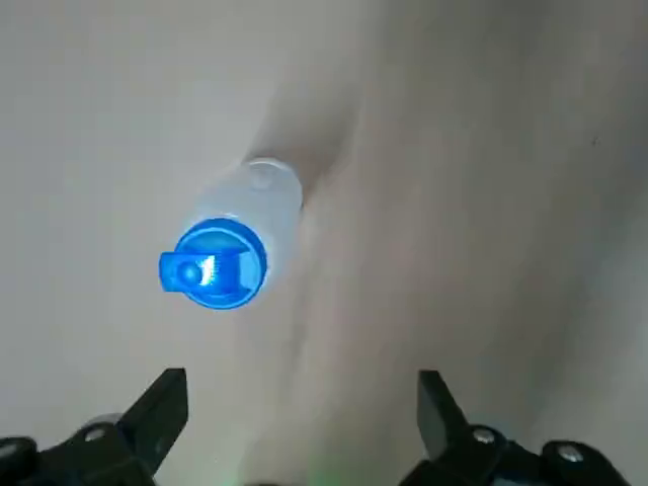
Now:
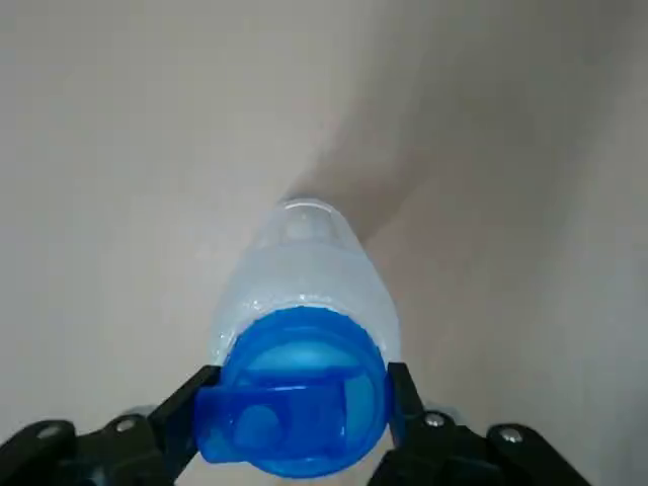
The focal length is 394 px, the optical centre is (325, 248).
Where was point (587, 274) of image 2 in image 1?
[517, 201]
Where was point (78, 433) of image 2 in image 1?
on the gripper
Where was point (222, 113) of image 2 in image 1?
[210, 84]
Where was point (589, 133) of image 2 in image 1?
[516, 83]
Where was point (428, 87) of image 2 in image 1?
[381, 52]
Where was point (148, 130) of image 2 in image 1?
[150, 102]
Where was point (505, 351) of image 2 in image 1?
[454, 267]
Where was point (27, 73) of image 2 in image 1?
[42, 58]
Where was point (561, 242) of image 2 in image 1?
[495, 176]
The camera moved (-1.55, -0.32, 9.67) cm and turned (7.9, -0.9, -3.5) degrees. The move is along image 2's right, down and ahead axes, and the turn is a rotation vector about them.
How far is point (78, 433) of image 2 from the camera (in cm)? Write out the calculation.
Same point in image 1: it moves with the camera, so can't triangulate
Depth ≈ 9.7 cm
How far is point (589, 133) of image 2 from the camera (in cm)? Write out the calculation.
Same point in image 1: (516, 83)
Lens distortion: small
With the camera's turn undone = (516, 83) rotated by (-7.9, 0.9, 3.5) degrees = (523, 154)
Parallax in x = 523 - 589 = -66 px
Pixels from centre = 523 - 325 = 198 px
Depth = (focal length × move right - pixels from centre × move ahead) / parallax = (394 × (-1.55) - 198 × 9.67) / (-66) = (-610.7 - 1914.66) / (-66) = -2525.36 / (-66) = 38.3 cm
